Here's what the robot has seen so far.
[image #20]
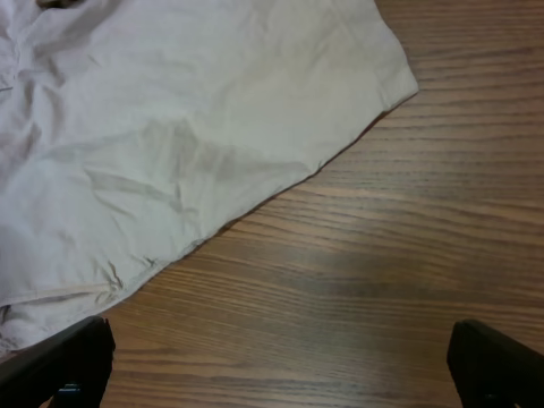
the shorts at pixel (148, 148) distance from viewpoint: 14.3 inches
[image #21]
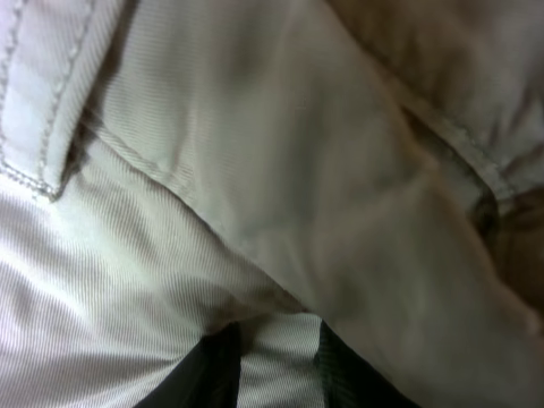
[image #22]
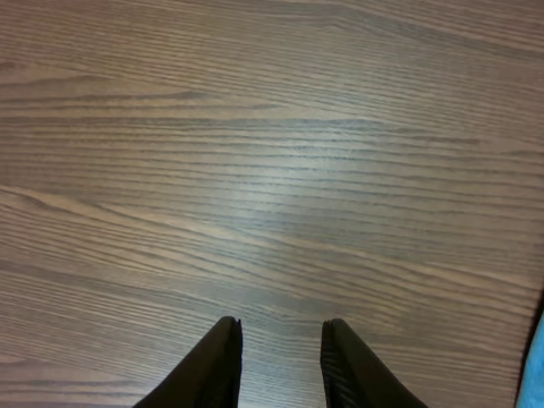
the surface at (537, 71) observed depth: 12.9 inches
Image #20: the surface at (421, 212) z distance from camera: 11.5 inches
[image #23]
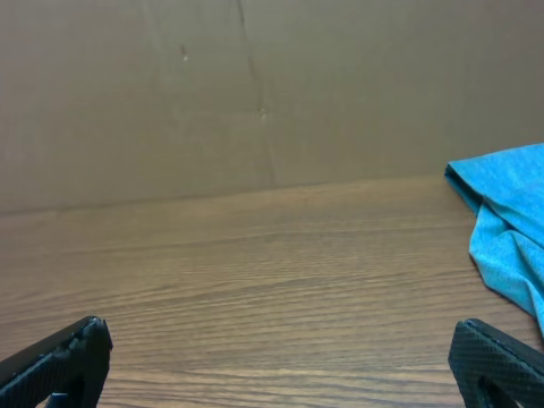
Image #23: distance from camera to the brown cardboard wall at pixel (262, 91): 22.5 inches
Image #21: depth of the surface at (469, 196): 3.0 inches
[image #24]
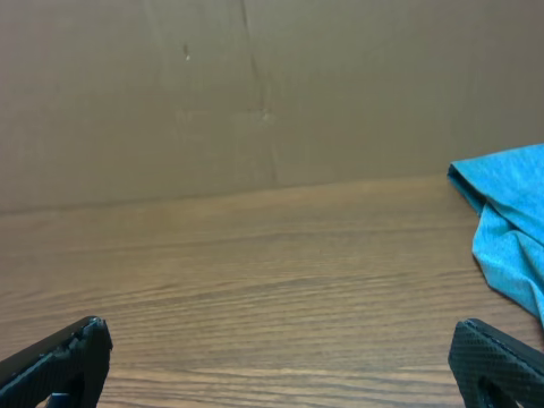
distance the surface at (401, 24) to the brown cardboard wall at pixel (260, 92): 8.9 inches
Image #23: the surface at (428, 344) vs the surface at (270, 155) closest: The surface at (428, 344)
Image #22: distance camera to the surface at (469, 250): 13.1 inches
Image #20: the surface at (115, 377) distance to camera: 14.5 inches
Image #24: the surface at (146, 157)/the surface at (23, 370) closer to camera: The surface at (23, 370)
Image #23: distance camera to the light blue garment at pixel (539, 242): 13.4 inches
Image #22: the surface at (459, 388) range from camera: 13.3 inches
